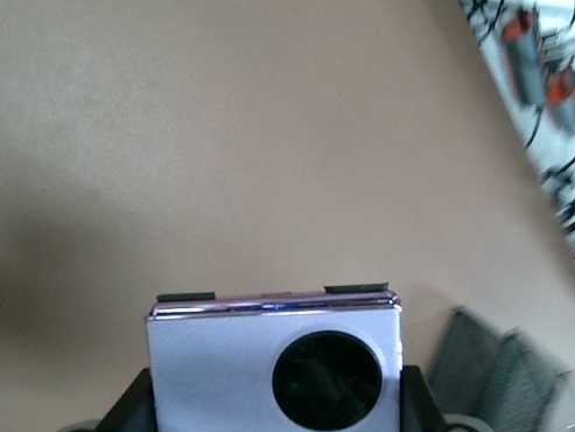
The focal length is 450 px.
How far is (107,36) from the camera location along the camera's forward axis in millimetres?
229

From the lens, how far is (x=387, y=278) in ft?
1.360

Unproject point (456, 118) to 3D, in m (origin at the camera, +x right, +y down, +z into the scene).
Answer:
(0.166, -0.095, 0.432)

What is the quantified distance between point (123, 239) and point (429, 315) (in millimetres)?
340

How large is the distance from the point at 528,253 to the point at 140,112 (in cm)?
56.0

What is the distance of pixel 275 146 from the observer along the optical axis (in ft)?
1.004

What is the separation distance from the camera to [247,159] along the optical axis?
295 millimetres

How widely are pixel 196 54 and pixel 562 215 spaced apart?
0.624 meters

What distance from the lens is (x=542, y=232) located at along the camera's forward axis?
0.624 meters

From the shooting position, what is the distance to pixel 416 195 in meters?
0.416

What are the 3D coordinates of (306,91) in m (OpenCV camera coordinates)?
(0.013, -0.086, 0.312)

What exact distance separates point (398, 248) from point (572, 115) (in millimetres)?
367

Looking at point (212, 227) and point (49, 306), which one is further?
point (212, 227)

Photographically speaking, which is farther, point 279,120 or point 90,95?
point 279,120

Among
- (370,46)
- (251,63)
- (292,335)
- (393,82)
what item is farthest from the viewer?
(393,82)

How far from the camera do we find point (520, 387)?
1.659ft

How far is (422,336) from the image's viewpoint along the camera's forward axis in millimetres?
474

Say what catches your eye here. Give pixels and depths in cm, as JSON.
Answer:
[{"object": "phone", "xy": [228, 392], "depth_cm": 13.7}]
